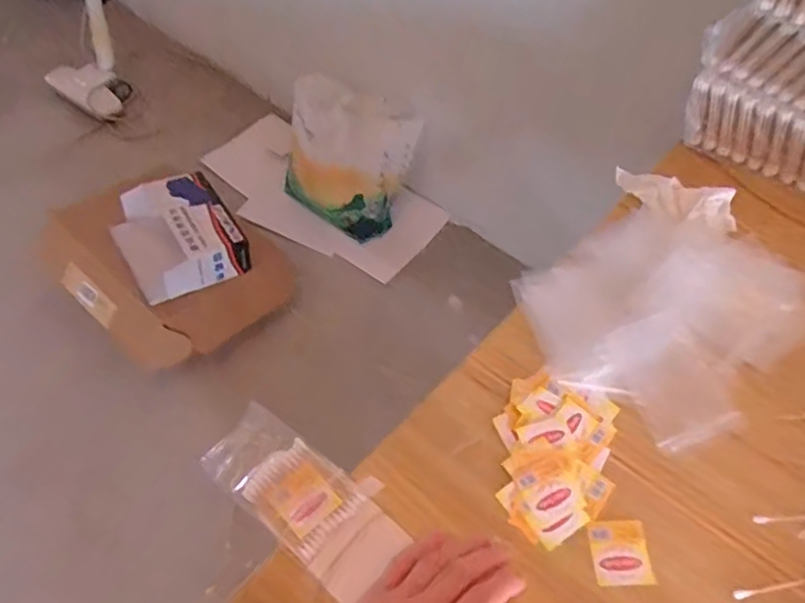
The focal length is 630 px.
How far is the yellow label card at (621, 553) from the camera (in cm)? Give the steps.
Edges: (588, 527), (656, 583)
Actual span ≈ 6.5 cm
Span in pixels = √((656 - 588)² + (583 - 527)²) = 88 px
Depth = focal length × actual span / span in pixels = 630 × 6.5 / 88 = 46.5 cm
